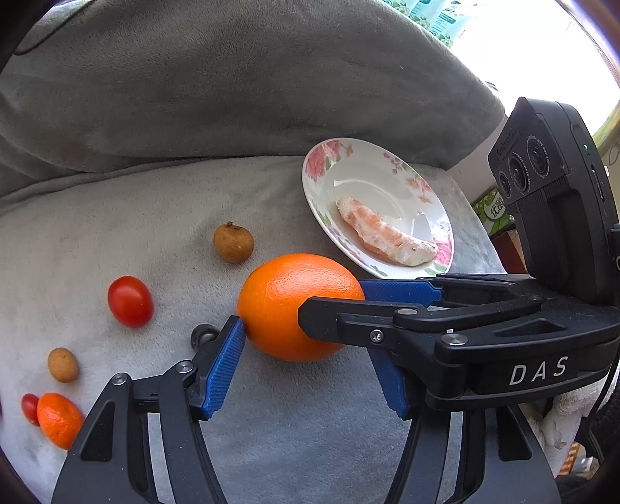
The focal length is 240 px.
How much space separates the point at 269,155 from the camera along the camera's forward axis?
235 millimetres

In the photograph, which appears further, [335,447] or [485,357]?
[335,447]

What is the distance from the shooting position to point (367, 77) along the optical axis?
177 mm

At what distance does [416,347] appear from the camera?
0.198 ft

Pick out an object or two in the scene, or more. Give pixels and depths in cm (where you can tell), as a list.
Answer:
- brown longan (233, 243): 15.6 cm
- plate (329, 175): 22.9 cm
- orange (287, 302): 11.3 cm
- darker grey back cushion (233, 85): 14.1 cm
- small mandarin (60, 421)
- peeled citrus segment (388, 237): 19.4 cm

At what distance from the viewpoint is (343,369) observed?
6.31 inches

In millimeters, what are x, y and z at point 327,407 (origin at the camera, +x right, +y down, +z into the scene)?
(16, 105, 143)

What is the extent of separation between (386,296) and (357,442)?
11.2 cm

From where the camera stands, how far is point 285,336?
0.368 feet

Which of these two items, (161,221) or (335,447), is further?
(161,221)

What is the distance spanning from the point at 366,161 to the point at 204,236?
0.197 m

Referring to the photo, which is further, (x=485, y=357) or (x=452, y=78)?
(x=452, y=78)

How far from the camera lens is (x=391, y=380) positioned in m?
0.072

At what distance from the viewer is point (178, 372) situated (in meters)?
0.070

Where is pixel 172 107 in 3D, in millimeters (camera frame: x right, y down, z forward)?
(-104, -118, 137)

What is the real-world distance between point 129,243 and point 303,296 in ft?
0.467

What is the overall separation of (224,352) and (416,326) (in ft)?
0.238

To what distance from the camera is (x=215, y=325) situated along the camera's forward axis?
14.8 cm
